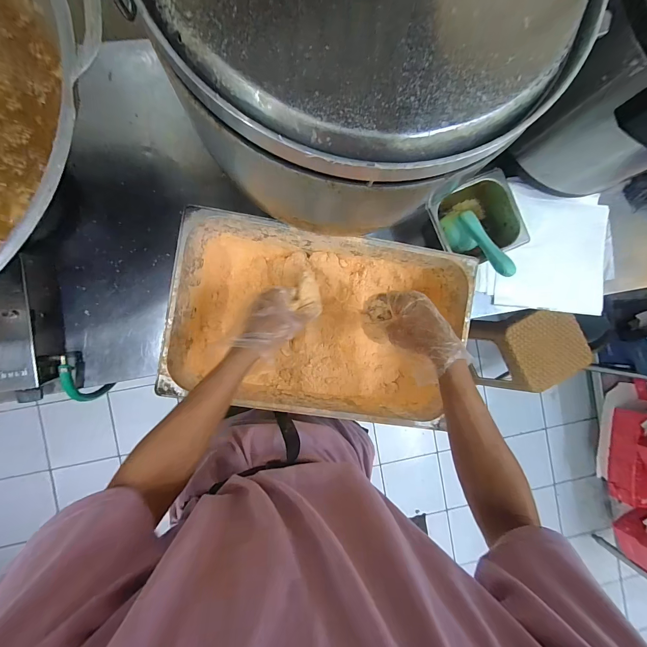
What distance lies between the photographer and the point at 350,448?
0.52 meters

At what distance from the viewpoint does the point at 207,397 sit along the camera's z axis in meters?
0.41

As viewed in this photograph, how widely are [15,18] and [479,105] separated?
0.55 meters

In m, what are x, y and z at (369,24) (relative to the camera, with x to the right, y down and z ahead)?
(0.039, -0.253, 0.261)

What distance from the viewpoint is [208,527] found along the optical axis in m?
0.29

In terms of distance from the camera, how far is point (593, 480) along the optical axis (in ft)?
5.29

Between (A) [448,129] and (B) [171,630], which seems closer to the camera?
(B) [171,630]

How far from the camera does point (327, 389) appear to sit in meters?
0.62

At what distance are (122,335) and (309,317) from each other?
42.6 cm

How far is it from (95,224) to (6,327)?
0.25 meters

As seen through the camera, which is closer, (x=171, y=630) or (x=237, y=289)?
(x=171, y=630)

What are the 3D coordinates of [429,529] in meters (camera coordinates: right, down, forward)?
(0.552, 1.069, 1.602)

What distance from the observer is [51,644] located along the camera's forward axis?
0.624 ft

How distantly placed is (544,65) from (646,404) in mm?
1965

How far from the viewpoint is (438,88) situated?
0.897 ft

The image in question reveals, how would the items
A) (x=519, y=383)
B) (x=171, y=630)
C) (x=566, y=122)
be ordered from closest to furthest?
(x=171, y=630)
(x=566, y=122)
(x=519, y=383)

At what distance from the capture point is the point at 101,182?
62.8cm

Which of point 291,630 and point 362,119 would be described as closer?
point 291,630

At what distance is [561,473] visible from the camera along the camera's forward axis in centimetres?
170.4

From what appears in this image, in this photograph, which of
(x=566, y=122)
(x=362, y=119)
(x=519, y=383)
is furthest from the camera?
(x=519, y=383)

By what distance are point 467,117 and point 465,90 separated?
0.02 meters

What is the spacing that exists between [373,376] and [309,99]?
51.0 cm

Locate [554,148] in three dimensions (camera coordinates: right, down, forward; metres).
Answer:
(0.488, -0.371, 0.653)
